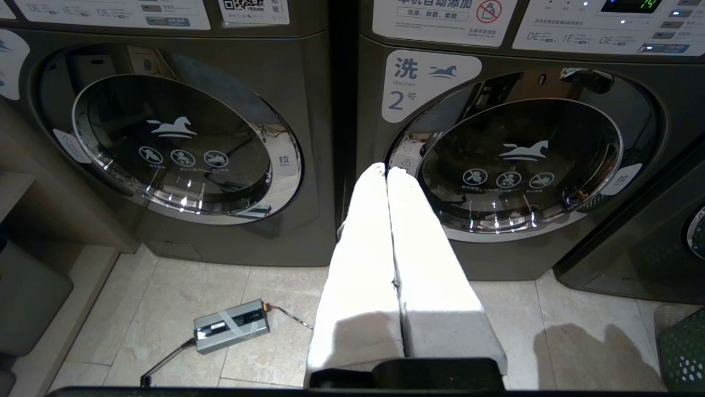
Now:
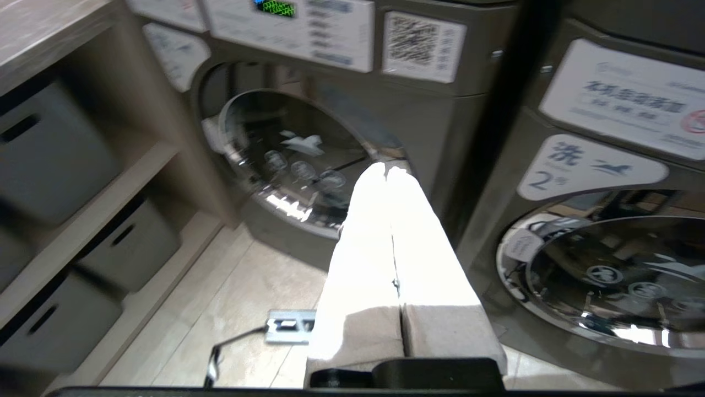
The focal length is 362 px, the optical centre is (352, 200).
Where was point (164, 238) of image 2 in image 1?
[50, 286]
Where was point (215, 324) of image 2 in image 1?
[138, 355]
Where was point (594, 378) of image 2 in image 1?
[501, 280]
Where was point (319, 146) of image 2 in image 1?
[189, 128]
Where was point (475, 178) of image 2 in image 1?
[348, 122]
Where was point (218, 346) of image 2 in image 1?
[147, 375]
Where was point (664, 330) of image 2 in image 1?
[531, 214]
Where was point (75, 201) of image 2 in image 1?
out of view
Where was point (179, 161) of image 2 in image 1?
[41, 191]
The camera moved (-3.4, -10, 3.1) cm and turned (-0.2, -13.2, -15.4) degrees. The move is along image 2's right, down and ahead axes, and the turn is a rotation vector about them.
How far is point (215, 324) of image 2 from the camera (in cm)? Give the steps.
Same point in image 1: (138, 355)
Lens distortion: small
With the camera's turn undone = (138, 355) rotated by (0.2, 13.2, 15.4) degrees = (210, 292)
Disparity in y = 292 − 324 = -32 px
Pixels from centre = 292 − 200 = 92 px
Depth = (focal length × move down − pixels from centre × move ahead) / disparity = (362 × (-10) − 92 × 3.1) / (-32) = (-3620 − 285.2) / (-32) = -3905.2 / (-32) = 122.0 cm
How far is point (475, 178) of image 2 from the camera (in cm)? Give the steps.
Same point in image 1: (348, 122)
Lens distortion: small
With the camera's turn undone = (348, 122) rotated by (0.2, 13.2, 15.4) degrees = (454, 131)
Disparity in y = 131 − 178 = -47 px
Pixels from centre = 131 − 200 = -69 px
Depth = (focal length × move down − pixels from centre × move ahead) / disparity = (362 × (-10) − (-69) × 3.1) / (-47) = (-3620 − (-213.9)) / (-47) = -3406.1 / (-47) = 72.5 cm
